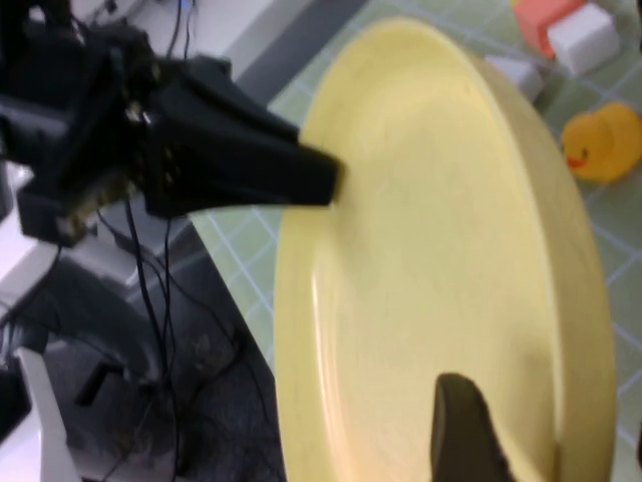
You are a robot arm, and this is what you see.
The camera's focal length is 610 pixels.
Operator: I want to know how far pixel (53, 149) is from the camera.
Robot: about 8.4in
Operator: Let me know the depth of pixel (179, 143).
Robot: about 8.9in
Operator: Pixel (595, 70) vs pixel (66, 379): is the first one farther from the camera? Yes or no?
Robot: no
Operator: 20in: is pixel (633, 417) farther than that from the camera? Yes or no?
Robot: no
